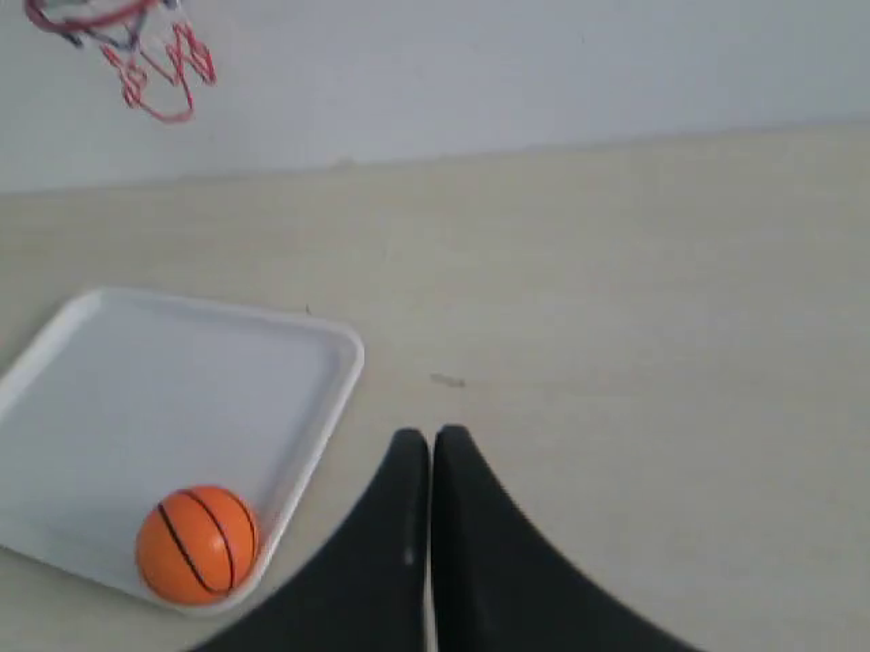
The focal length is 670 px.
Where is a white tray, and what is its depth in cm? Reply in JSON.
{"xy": [124, 394], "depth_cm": 46.9}
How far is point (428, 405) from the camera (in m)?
0.41
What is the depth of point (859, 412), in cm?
35.9
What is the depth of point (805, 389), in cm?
37.4
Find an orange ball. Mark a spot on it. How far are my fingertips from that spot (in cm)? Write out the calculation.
Where the fingertips would meet: pixel (430, 476), depth ≈ 12.0 cm
Orange ball: pixel (199, 545), depth ≈ 32.1 cm
Ahead = object depth - fingertip depth = 32.1 - 12.0 = 20.1 cm
Right of the fingertips ≈ -11.1 cm
Down from the fingertips ≈ 8.5 cm
Total distance = √(ahead² + right² + down²) = √(20.1² + (-11.1)² + 8.5²) = 24.5 cm
